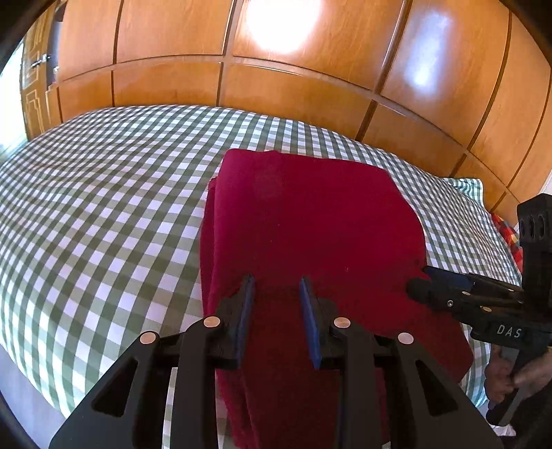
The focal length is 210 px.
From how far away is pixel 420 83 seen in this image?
0.375m

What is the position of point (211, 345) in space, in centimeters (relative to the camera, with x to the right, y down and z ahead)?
(-2.4, 4.1, 6.7)

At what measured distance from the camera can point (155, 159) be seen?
0.882 ft

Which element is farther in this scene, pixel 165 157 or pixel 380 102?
pixel 380 102

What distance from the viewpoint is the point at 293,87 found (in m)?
0.449

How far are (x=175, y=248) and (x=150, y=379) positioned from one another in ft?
0.485

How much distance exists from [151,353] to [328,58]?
0.593 metres

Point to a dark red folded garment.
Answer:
(310, 225)

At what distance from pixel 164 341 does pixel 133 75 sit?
707 millimetres

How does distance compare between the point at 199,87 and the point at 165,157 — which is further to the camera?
the point at 199,87

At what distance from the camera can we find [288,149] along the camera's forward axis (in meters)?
0.364

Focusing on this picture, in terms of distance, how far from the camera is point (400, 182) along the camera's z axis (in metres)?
0.395

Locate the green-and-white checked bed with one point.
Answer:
(103,207)

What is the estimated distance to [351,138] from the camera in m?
0.530

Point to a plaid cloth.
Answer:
(507, 235)

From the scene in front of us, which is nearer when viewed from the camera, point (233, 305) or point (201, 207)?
point (233, 305)

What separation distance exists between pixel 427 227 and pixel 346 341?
0.345 meters

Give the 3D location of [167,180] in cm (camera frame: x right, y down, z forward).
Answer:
(-13.9, -6.6, 24.3)

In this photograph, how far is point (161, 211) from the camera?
0.208 meters

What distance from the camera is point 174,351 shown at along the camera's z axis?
0.065 meters
